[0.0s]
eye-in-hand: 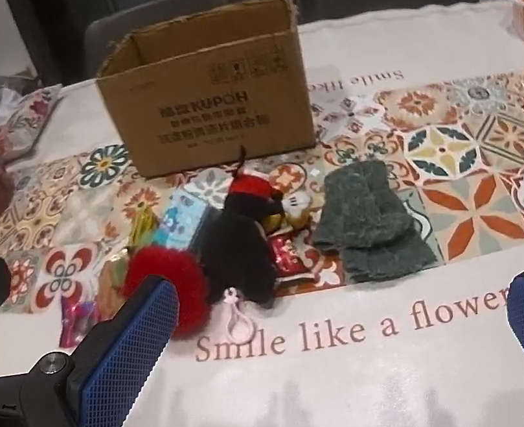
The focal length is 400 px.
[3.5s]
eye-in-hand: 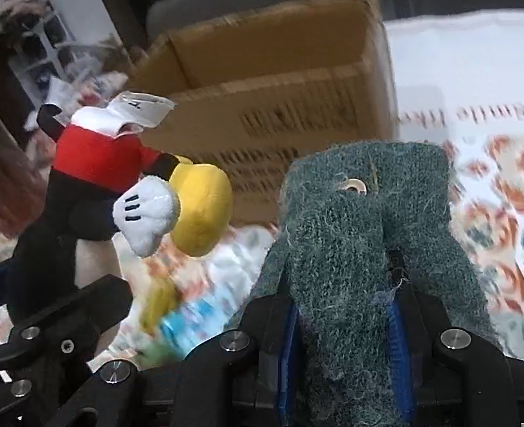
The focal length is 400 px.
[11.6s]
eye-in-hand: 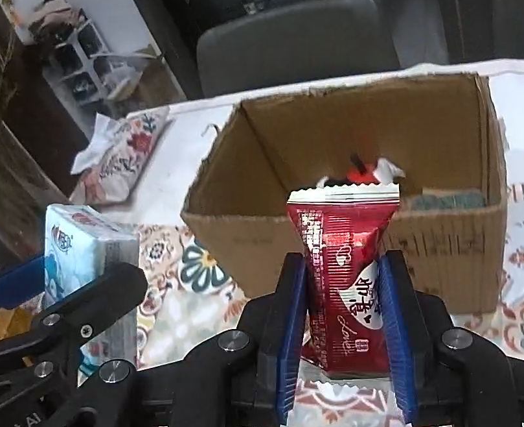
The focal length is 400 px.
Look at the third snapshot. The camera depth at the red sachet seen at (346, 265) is 11 centimeters.
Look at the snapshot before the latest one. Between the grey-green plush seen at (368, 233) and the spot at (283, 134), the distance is 18 centimeters.
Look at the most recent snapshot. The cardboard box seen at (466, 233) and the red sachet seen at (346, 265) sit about 14 centimeters from each other.
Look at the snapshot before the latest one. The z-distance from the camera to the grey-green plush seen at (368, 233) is 11 centimeters.
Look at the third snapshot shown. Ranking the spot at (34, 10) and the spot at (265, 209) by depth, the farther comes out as the spot at (34, 10).
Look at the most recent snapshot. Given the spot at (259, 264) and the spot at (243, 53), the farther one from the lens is the spot at (243, 53).
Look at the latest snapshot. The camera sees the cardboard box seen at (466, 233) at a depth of 21 centimeters.
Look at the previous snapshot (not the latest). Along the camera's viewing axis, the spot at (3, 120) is 170 centimeters out.
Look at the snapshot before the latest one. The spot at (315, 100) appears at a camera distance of 25 centimeters.
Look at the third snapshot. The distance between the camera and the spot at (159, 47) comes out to 171 centimeters.
